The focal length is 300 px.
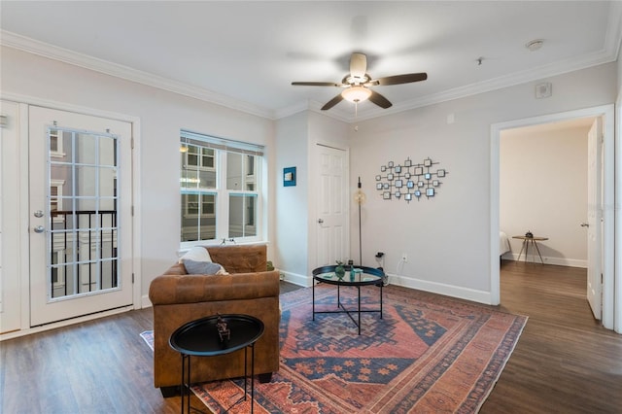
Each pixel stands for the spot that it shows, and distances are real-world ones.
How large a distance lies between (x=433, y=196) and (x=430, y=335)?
2.02 metres

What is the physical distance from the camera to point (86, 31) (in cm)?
262

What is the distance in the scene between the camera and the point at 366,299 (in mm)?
3719

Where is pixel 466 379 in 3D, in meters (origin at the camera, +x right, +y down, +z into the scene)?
(1.08, 1.19, 2.04)

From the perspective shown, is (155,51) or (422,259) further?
(422,259)

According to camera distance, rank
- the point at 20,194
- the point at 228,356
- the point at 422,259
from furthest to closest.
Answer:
1. the point at 422,259
2. the point at 20,194
3. the point at 228,356

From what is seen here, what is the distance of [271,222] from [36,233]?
9.30 feet

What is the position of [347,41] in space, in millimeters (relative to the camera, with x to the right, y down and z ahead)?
(337, -1530, 2732)

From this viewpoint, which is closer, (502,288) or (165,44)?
(165,44)

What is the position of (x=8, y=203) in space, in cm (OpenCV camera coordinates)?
(-275, -3, 268)

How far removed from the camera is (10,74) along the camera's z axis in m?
2.69

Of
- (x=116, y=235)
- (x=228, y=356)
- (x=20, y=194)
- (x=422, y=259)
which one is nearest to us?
(x=228, y=356)

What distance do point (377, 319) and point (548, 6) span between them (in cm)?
304

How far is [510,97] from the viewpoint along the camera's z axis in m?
3.50

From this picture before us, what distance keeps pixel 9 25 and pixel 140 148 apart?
1.39 meters

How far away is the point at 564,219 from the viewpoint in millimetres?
5762

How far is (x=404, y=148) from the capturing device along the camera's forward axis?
14.5 ft

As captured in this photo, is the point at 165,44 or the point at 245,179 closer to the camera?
the point at 165,44

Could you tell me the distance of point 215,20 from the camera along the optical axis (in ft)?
8.09

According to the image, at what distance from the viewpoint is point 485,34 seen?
2.64m

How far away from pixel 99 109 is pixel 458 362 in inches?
164

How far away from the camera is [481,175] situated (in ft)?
12.1

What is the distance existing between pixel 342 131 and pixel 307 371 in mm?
3818
